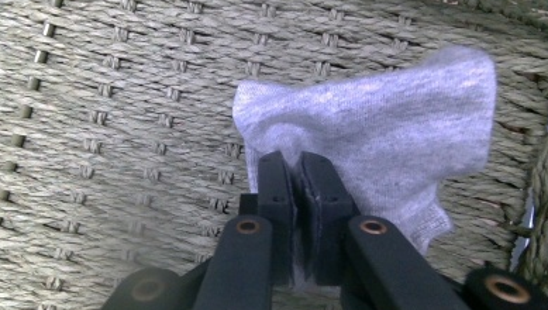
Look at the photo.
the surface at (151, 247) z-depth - 4 in
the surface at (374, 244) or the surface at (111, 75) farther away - The surface at (111, 75)
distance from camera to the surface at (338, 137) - 4 in
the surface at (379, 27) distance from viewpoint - 5 in
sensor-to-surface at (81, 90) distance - 4 in
